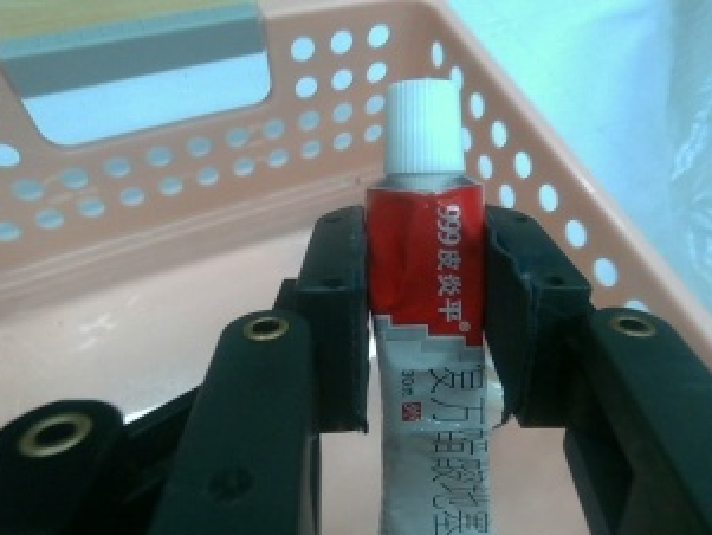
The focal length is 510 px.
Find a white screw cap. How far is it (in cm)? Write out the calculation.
Position in the image: (424, 150)
Opposite edges: (424, 79), (424, 171)
Size in pixels = 171 - 79 = 92 px
Real size ≈ 1.9 cm
Distance from the camera = focal length · real size / size in pixels = 510 · 1.9 / 92 = 10.5 cm
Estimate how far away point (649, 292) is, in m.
0.138
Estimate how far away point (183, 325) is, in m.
0.198
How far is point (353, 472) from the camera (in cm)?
17.8
